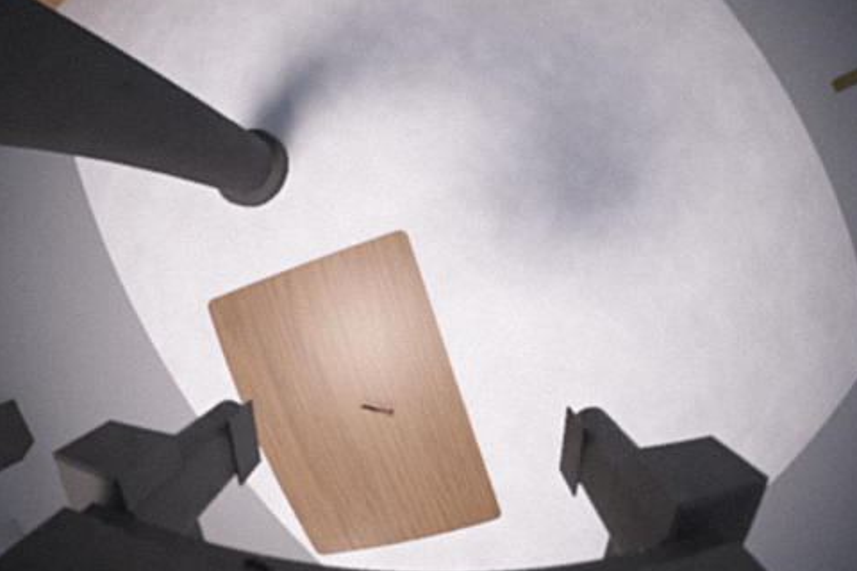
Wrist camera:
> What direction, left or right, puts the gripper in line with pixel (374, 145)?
left
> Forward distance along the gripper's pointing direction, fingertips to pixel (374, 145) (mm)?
315 mm
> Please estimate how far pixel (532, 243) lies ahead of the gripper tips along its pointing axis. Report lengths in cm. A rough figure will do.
31 cm
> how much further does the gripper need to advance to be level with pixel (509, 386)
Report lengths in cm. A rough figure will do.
30 cm
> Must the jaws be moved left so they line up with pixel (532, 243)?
no
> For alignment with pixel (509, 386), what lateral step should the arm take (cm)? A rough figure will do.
9 cm right
